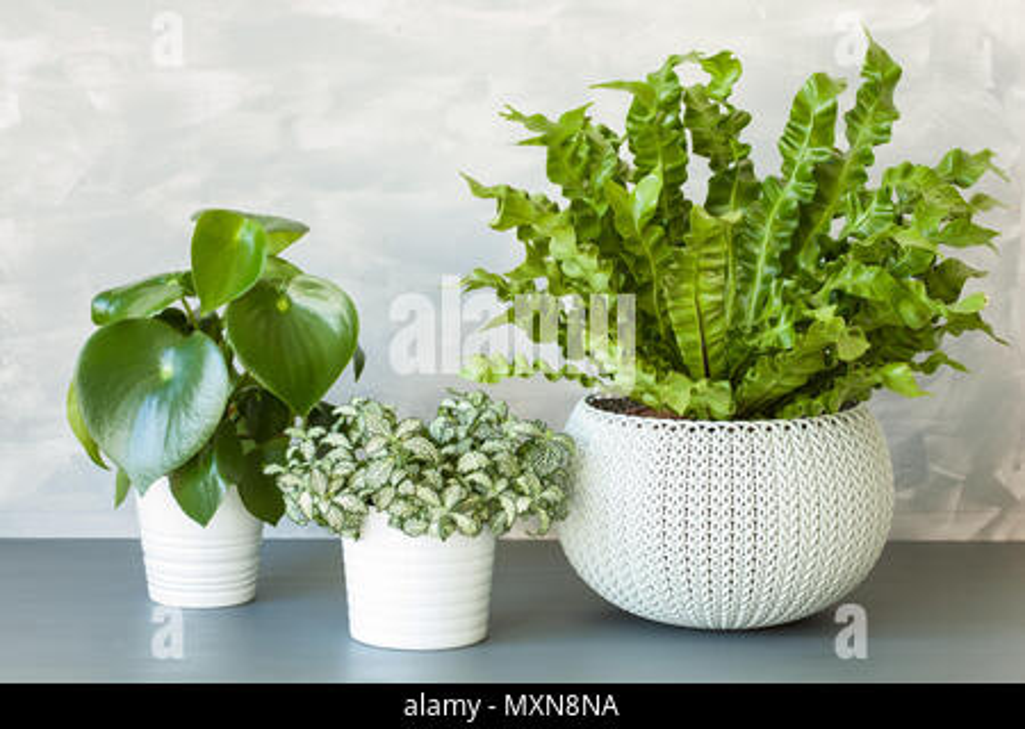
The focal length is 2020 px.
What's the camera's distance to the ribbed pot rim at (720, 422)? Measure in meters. About 1.668 m
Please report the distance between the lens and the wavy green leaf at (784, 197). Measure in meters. About 1.713 m
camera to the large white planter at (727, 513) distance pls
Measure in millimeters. About 1652 mm
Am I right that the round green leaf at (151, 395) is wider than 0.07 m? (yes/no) Yes
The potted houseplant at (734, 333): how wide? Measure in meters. About 0.441 m
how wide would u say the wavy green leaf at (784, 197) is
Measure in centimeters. About 4.0 cm
